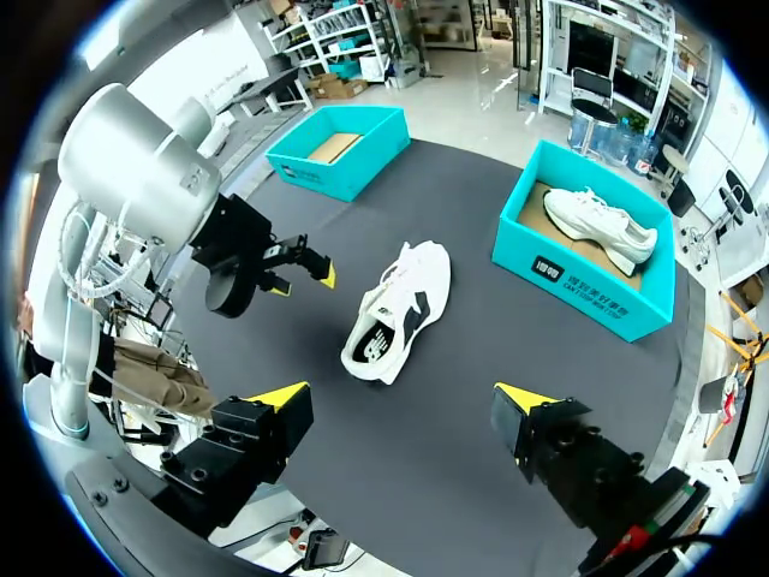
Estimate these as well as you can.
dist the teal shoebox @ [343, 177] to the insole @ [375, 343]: 41 cm
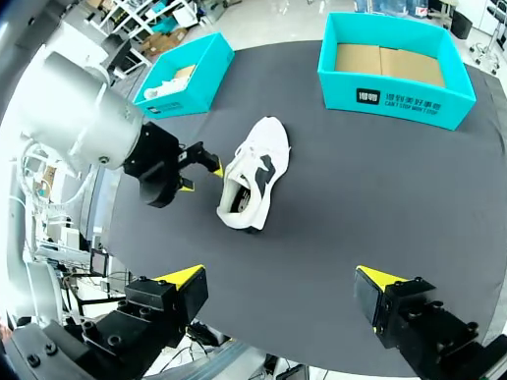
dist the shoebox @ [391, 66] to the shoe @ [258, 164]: 50 cm
